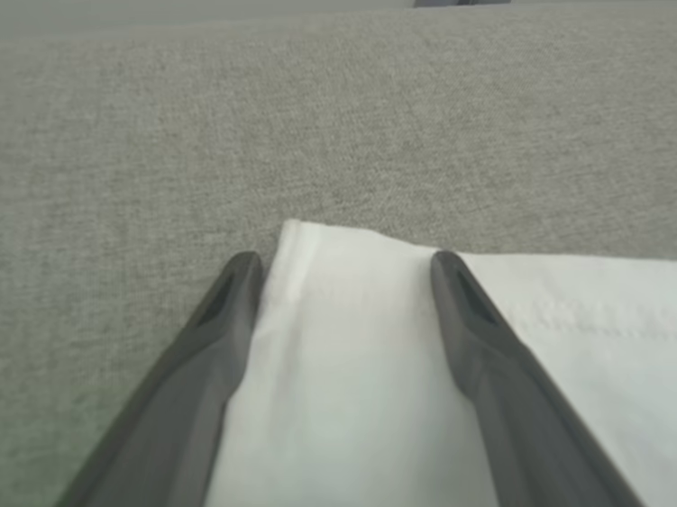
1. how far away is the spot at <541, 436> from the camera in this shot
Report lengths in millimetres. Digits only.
62
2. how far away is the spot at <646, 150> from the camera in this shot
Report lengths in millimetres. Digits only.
125
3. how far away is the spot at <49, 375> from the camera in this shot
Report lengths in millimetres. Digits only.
91
